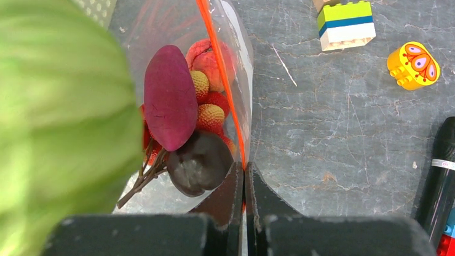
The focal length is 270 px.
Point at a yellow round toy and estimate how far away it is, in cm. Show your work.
Position in the image: (412, 64)
Opposite edges: (399, 48), (425, 85)
Size in pixels = √((425 - 399)² + (85 - 48)²) = 45 px
True size ≈ 6.1 cm
Depth = focal length · true size / size in pixels = 270 · 6.1 / 45 = 36.6 cm
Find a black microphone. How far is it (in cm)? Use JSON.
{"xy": [446, 167], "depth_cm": 34.0}
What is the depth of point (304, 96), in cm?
37.2
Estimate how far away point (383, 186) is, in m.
0.37
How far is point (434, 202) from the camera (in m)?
0.34
